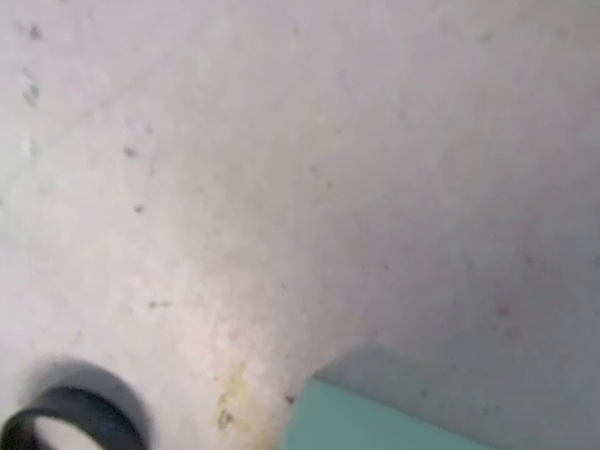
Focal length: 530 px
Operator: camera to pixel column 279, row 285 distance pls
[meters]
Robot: 0.083
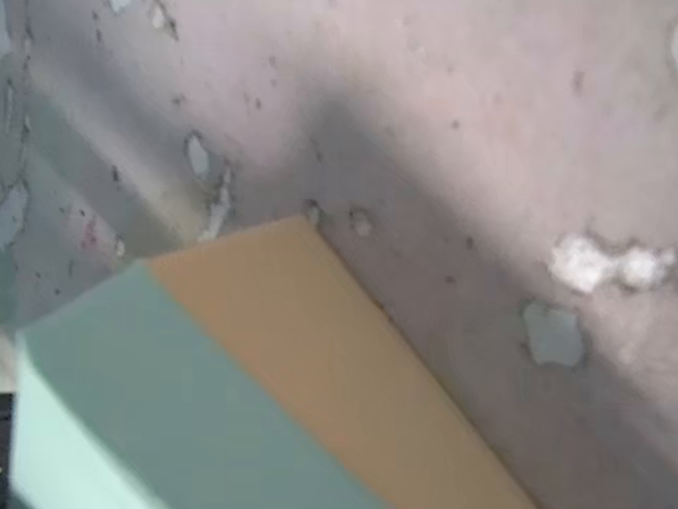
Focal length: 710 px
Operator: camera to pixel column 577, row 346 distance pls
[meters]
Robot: 0.076
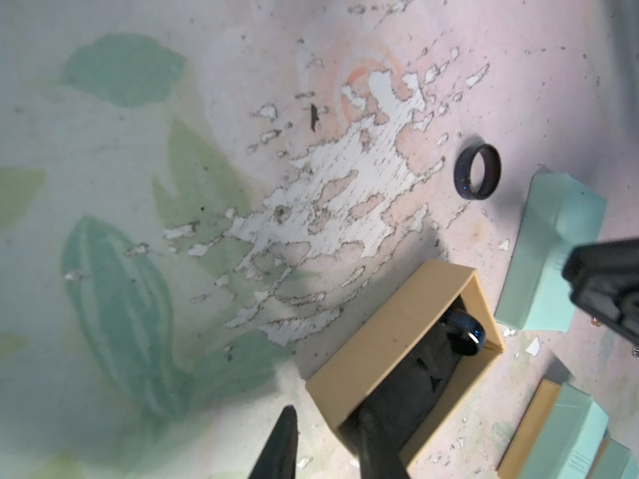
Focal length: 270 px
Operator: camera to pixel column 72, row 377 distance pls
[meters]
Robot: 0.074
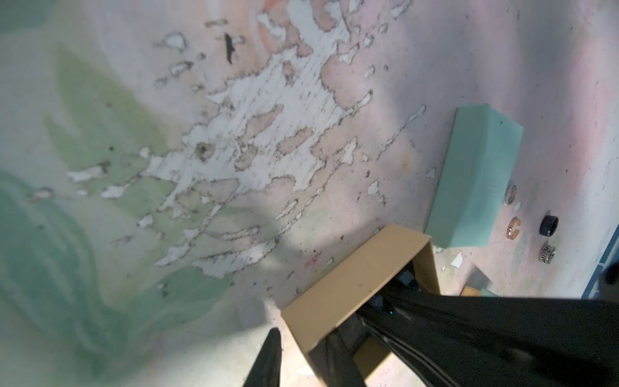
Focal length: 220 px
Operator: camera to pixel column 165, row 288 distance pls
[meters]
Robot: 0.077
